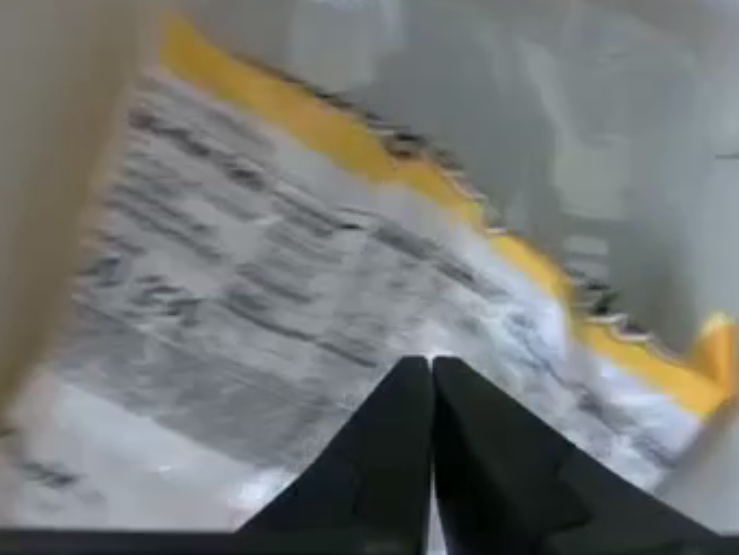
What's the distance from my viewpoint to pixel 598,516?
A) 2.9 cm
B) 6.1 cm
B
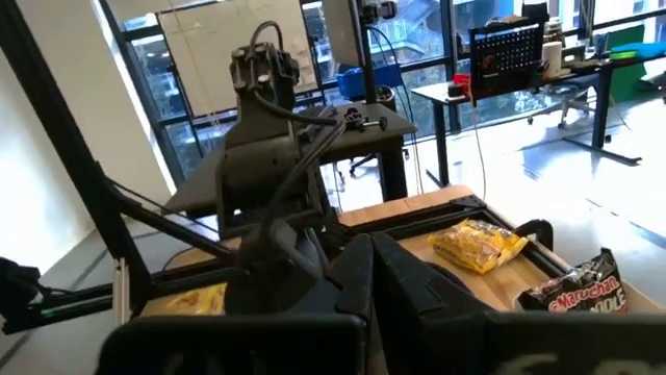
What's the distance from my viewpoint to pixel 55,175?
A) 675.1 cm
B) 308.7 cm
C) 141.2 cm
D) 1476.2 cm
B
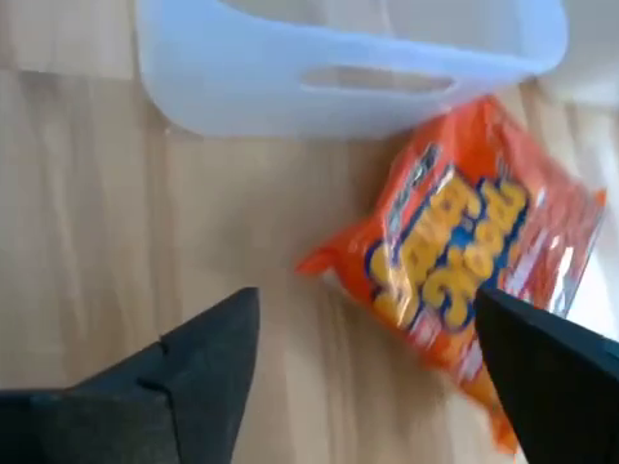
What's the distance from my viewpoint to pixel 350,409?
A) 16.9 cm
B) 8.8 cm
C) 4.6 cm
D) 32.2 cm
A
